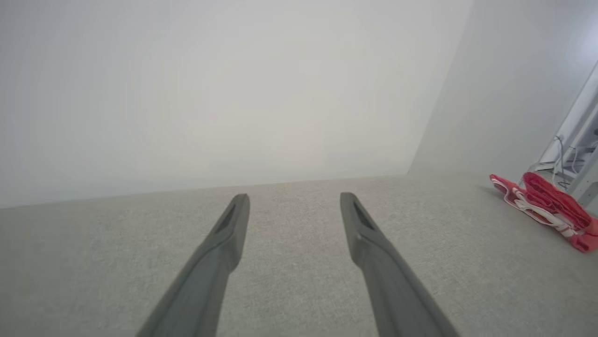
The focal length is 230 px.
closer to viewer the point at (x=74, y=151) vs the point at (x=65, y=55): point at (x=65, y=55)
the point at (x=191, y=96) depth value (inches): 17.1
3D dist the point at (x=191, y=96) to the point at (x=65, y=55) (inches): 7.6
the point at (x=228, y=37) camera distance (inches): 15.9
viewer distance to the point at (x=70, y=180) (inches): 17.0
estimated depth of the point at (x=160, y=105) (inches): 16.6
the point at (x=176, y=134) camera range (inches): 18.0
